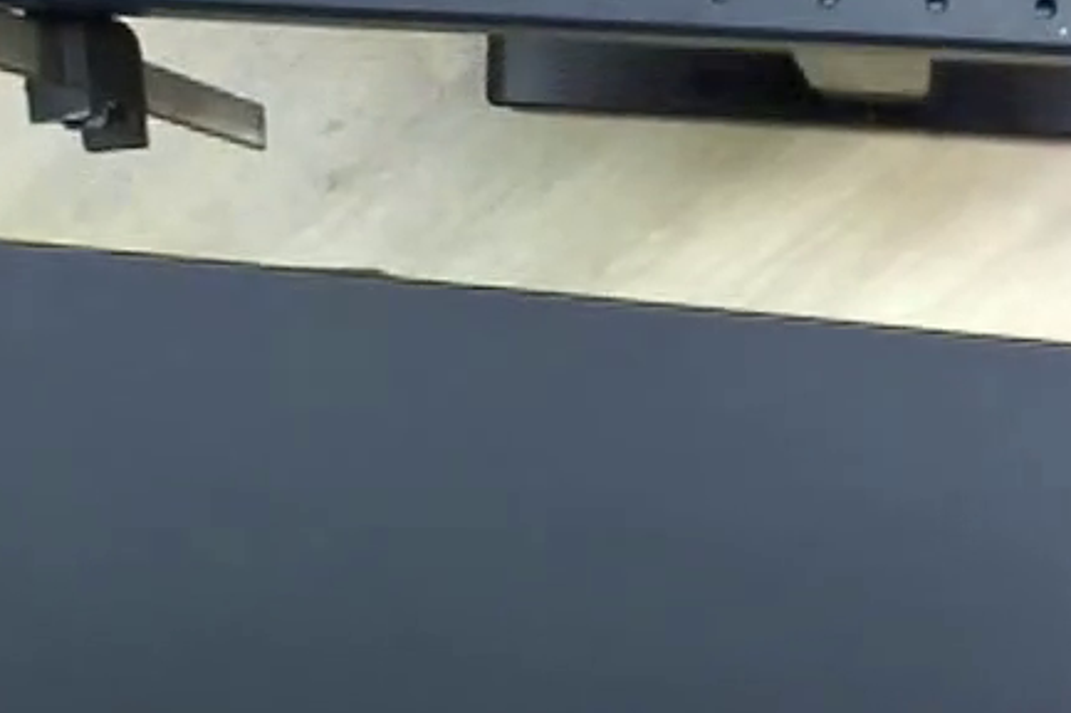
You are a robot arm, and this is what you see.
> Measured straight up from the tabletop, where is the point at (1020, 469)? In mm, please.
Approximately 0 millimetres.
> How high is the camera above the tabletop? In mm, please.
Approximately 679 millimetres.
